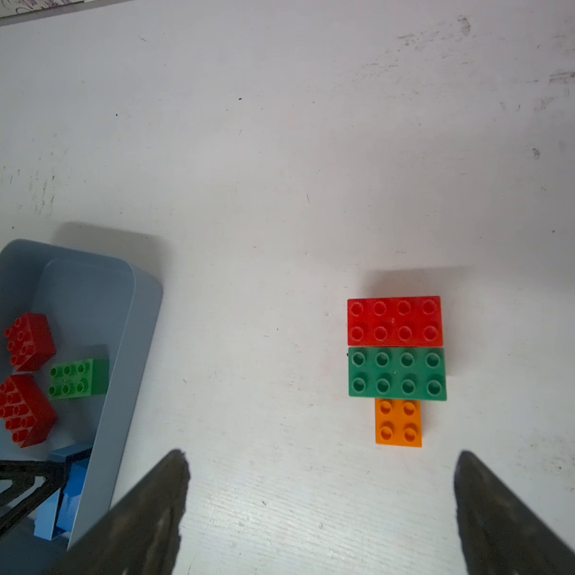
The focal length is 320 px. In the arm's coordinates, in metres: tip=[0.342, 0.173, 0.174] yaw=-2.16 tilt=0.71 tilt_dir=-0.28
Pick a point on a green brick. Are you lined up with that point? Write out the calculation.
Green brick: at (389, 372)
Going straight down, the gripper lands at: (368, 400)
Offset right in the picture ≈ 0.018 m
Offset up in the picture ≈ 0.022 m
Picture right, in the arm's axes = (cos(yaw), sin(yaw)) = (cos(-2.16), sin(-2.16)) = (-0.556, -0.831)
Picture up, in the arm's axes = (-sin(yaw), cos(yaw)) = (0.831, -0.556)
Move = offset right · picture right + offset up · picture up = 0.018 · (-0.556, -0.831) + 0.022 · (0.831, -0.556) = (0.008, -0.027) m
Goal = tip + move = (0.342, 0.173) + (0.008, -0.027) = (0.350, 0.146) m
Distance to move = √(0.008² + (-0.027)²) = 0.028 m
Lined up (within 0.02 m)? 0.028 ≥ 0.02, so no
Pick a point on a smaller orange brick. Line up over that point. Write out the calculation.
Smaller orange brick: at (398, 422)
Going straight down, the gripper lands at: (368, 400)
Offset right in the picture ≈ 0.022 m
Offset up in the picture ≈ -0.010 m
Picture right, in the arm's axes = (cos(yaw), sin(yaw)) = (cos(-2.16), sin(-2.16)) = (-0.556, -0.831)
Picture up, in the arm's axes = (-sin(yaw), cos(yaw)) = (0.831, -0.556)
Move = offset right · picture right + offset up · picture up = 0.022 · (-0.556, -0.831) + (-0.010) · (0.831, -0.556) = (-0.021, -0.013) m
Goal = tip + move = (0.342, 0.173) + (-0.021, -0.013) = (0.321, 0.160) m
Distance to move = √((-0.021)² + (-0.013)²) = 0.025 m
Lined up before moving (within 0.02 m)? 0.025 ≥ 0.02, so no
